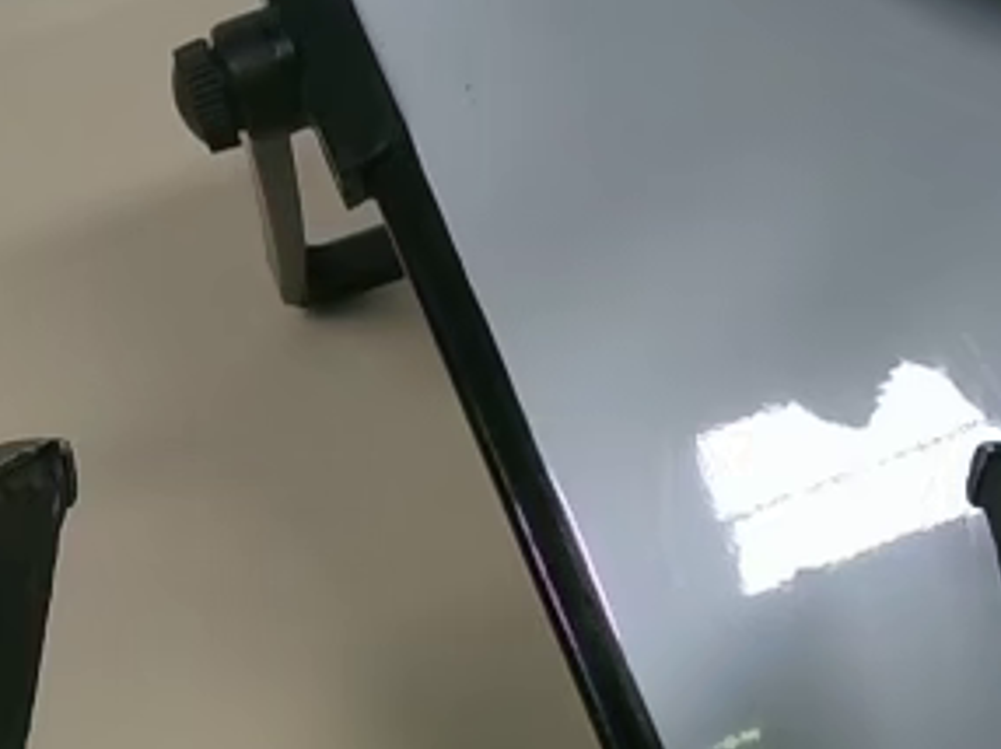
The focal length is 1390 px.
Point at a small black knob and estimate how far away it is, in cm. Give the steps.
Pixel: (201, 82)
Opposite edges: (189, 43), (220, 150)
Apparent size = √((220 − 189)² + (150 − 43)²) = 111 px
Physical size ≈ 1.2 cm
Depth = focal length × physical size ÷ apparent size = 1390 × 1.2 ÷ 111 = 15.0 cm
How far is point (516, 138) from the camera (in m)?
0.142
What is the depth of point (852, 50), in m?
0.146
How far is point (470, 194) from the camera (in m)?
0.139
